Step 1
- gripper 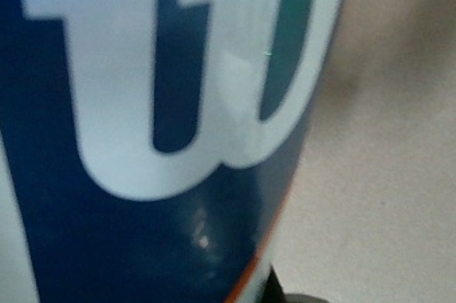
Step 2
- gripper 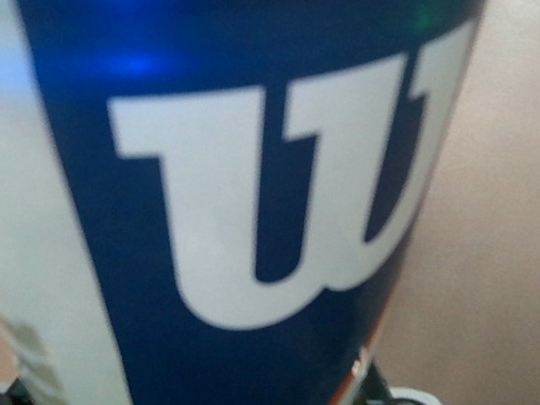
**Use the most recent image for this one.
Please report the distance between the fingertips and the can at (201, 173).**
About 12.0 centimeters.

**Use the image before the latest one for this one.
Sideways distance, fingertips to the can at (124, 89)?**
Right: 0.8 centimeters.

